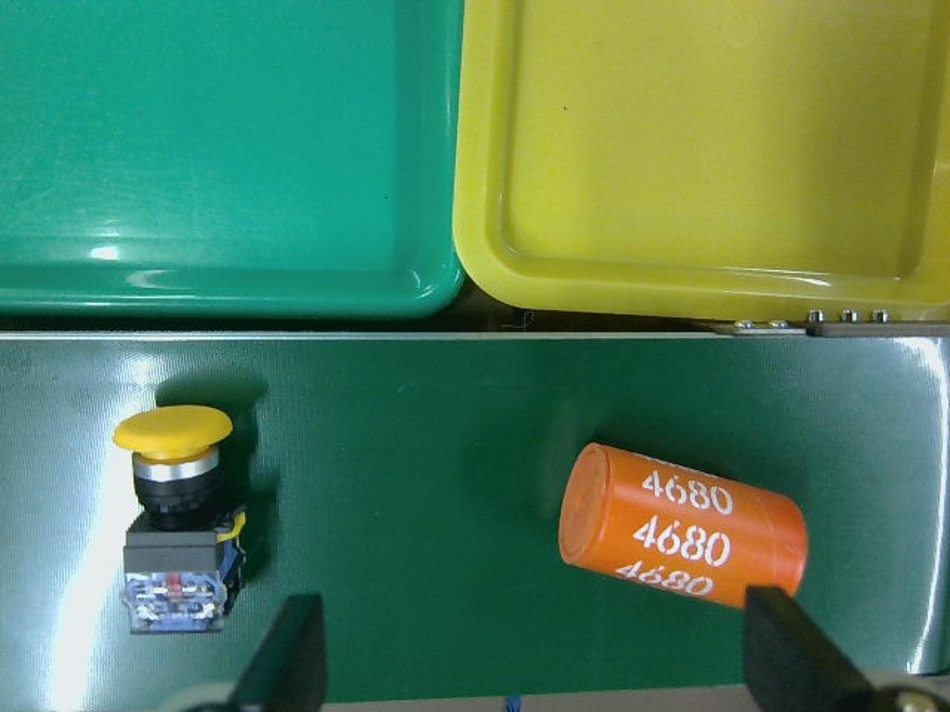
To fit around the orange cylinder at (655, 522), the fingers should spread 44 millimetres.
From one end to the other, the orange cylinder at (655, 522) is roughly 88 millimetres.
